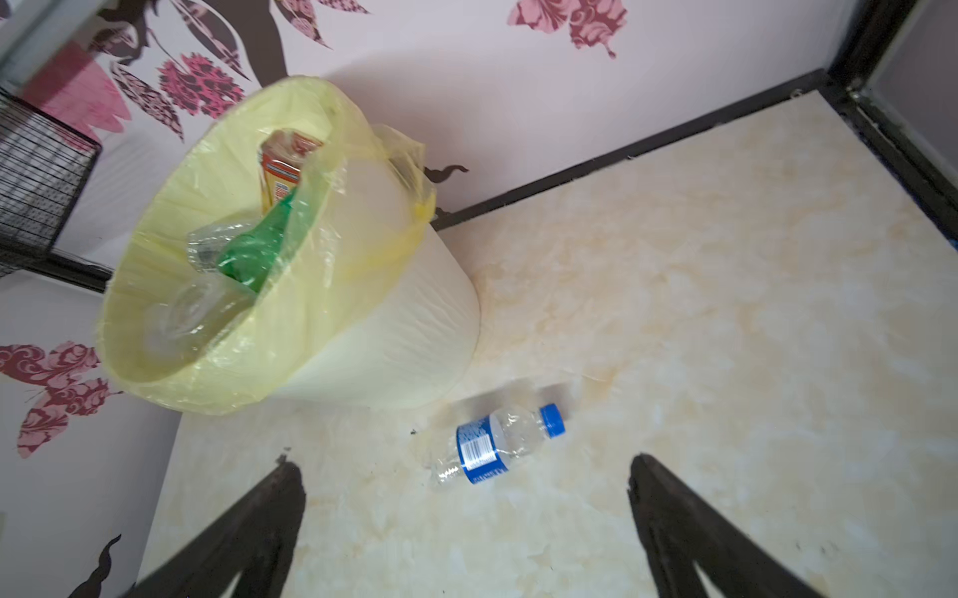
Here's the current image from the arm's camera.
<question>What's the straight-line gap from fingertip to the cap at column 550, row 412?</question>
<answer>28.5 cm.</answer>
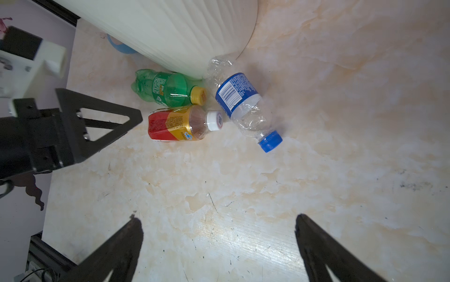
<question>What's the straight-line gap from fingertip to the green bottle at column 169, row 89?</question>
<answer>23.4 cm.</answer>
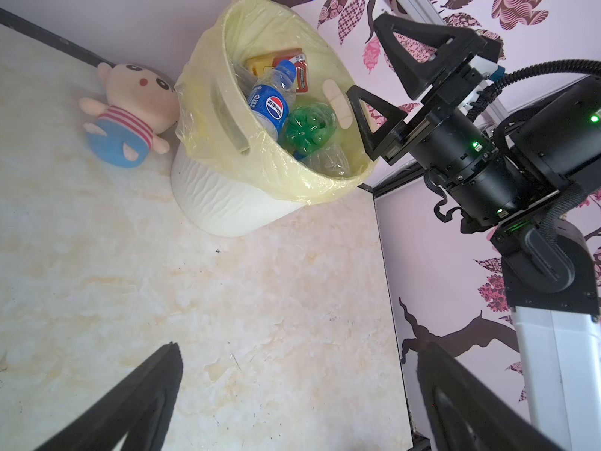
<question>What's the straight-line gap from fingertip to the green bottle at column 309, row 129?</question>
<answer>28.8 cm.</answer>
